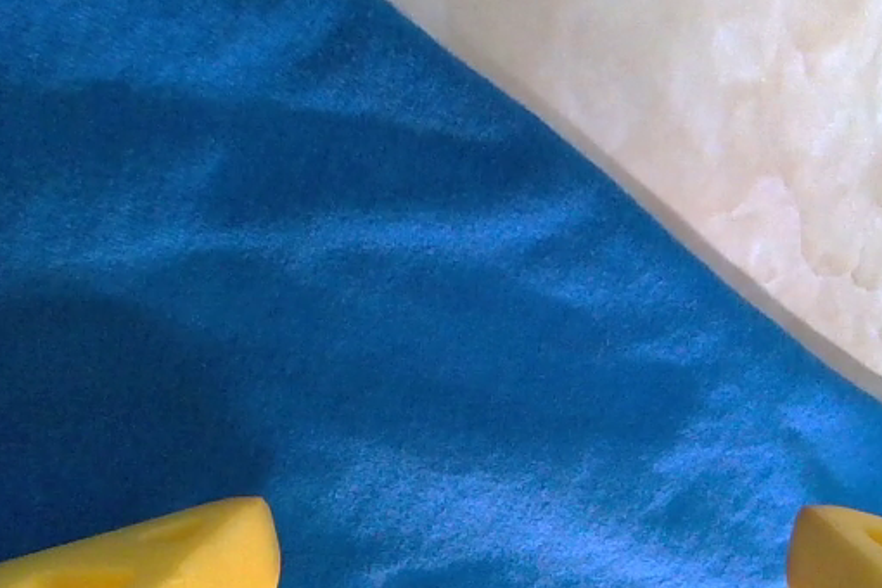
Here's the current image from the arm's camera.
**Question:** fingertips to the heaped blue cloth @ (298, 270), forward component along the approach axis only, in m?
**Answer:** Around 0.021 metres to go.

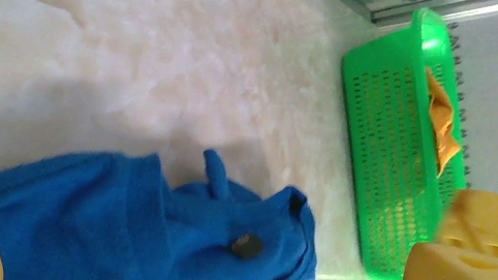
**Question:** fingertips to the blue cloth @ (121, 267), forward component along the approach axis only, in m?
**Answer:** Around 0.047 metres to go.

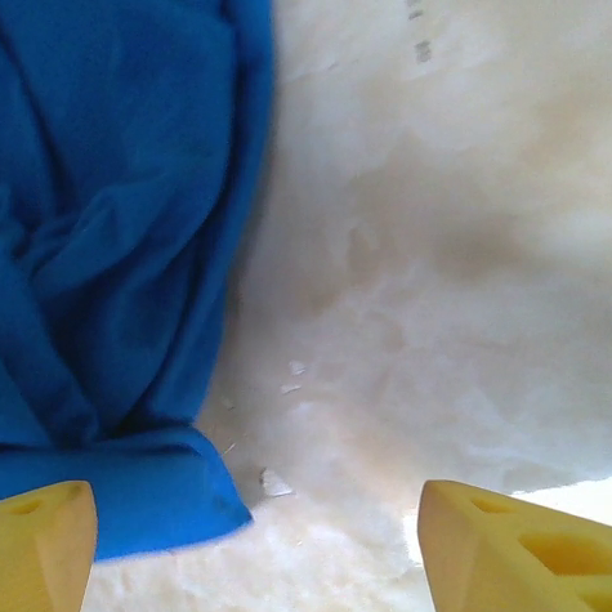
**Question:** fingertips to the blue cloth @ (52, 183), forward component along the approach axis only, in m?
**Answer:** Around 0.237 metres to go.

